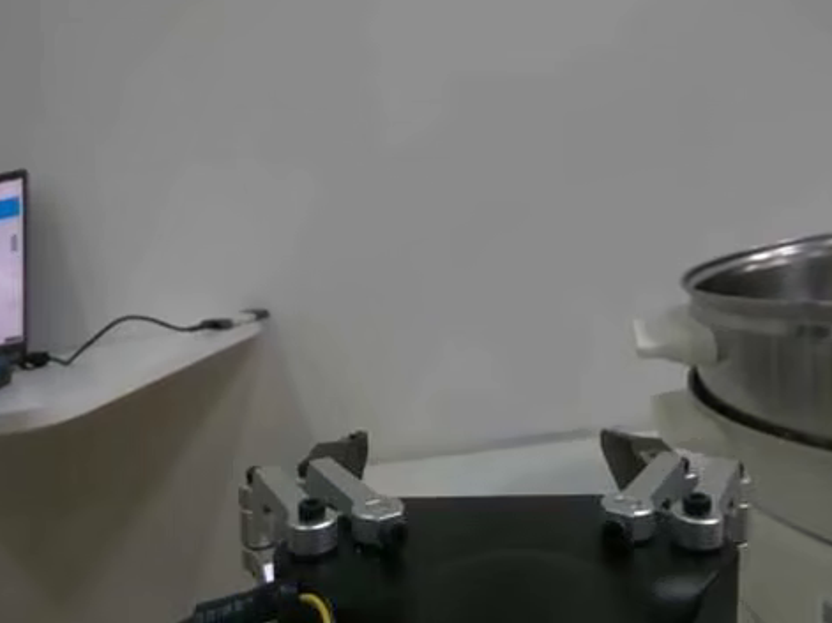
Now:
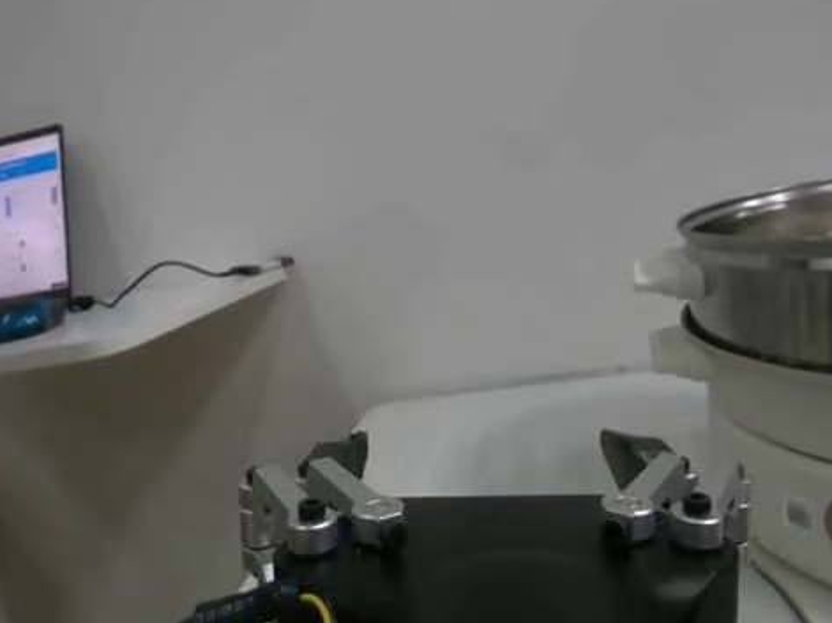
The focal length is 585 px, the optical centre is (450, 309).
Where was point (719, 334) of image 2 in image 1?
[733, 404]
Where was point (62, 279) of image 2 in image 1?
[17, 333]
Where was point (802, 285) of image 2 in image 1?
[829, 355]
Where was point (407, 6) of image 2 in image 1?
[390, 56]
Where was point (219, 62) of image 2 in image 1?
[196, 110]
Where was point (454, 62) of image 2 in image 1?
[438, 113]
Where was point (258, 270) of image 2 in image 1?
[230, 324]
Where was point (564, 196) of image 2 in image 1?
[551, 249]
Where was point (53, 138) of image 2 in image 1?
[17, 184]
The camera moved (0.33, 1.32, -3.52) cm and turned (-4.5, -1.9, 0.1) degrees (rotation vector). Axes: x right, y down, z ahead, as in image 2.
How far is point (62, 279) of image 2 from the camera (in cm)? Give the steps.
Match in image 1: (17, 333)
Lens distortion: small
With the camera's turn undone = (17, 333) rotated by (4.5, 1.9, -0.1) degrees = (46, 288)
Disparity in x = 46 − 62 = -16 px
Pixels from centre = 46 − 450 = -404 px
Depth = (focal length × move right − pixels from centre × move ahead) / disparity = (585 × 0.33 − (-404) × (-3.52)) / (-16) = (193.05 − 1422.08) / (-16) = -1229.03 / (-16) = 76.8 cm
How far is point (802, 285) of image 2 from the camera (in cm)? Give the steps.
Match in image 1: (829, 355)
Lens distortion: small
With the camera's turn undone = (829, 355) rotated by (4.5, 1.9, -0.1) degrees = (856, 309)
Disparity in x = 856 − 802 = 54 px
Pixels from centre = 856 − 450 = 406 px
Depth = (focal length × move right − pixels from centre × move ahead) / disparity = (585 × 0.33 − 406 × (-3.52)) / 54 = (193.05 − (-1429.12)) / 54 = 1622.17 / 54 = 30.0 cm
